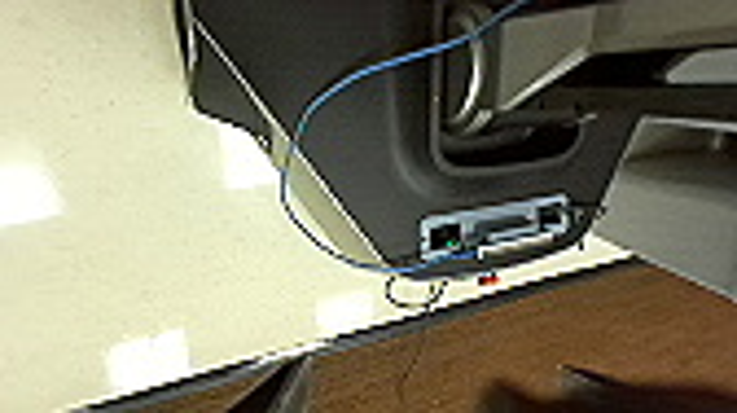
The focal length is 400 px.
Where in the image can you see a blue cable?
(296, 142)

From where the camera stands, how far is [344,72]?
1.322ft

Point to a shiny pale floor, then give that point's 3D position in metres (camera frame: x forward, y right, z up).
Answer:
(120, 208), at (0.676, -0.421, -0.004)

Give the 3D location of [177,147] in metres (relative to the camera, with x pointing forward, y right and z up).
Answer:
(0.674, -0.323, 0.101)

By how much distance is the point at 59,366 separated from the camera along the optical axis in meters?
0.711

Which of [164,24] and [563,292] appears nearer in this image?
[164,24]

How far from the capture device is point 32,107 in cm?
59.5

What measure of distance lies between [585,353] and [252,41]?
50.14 inches

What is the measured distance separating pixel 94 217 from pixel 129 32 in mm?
305

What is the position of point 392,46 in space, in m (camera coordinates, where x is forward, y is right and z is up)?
(0.413, 0.025, 0.167)

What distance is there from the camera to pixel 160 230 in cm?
70.6

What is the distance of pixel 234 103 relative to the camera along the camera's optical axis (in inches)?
16.78

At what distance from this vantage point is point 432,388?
1019 mm

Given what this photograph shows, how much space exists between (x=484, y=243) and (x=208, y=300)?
553mm

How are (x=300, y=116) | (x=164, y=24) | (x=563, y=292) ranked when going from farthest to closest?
(x=563, y=292), (x=164, y=24), (x=300, y=116)

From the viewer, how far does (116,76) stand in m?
0.614

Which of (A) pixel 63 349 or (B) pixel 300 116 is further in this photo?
(A) pixel 63 349

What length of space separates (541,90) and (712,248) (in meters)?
0.760

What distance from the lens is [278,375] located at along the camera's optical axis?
11.5 centimetres
